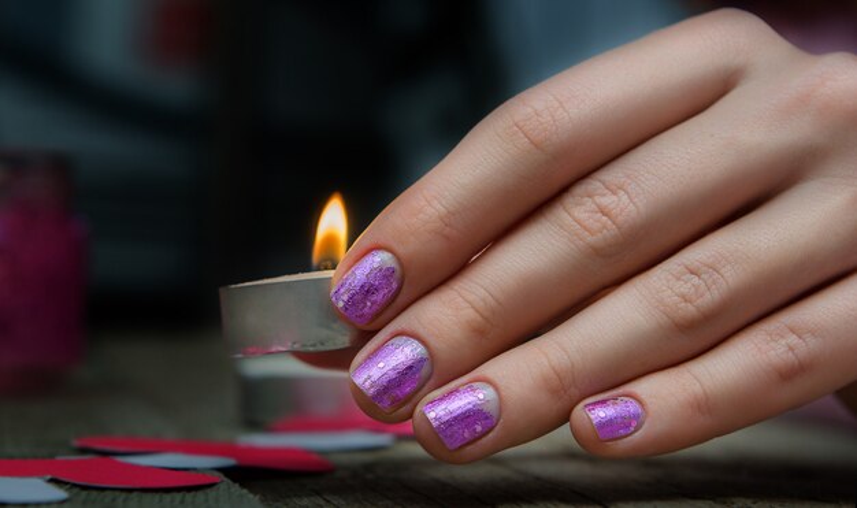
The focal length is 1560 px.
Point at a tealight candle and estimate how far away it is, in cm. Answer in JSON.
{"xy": [292, 301], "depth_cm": 32.0}
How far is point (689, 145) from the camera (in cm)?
34.2
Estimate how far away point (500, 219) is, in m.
0.337
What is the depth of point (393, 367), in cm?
32.9
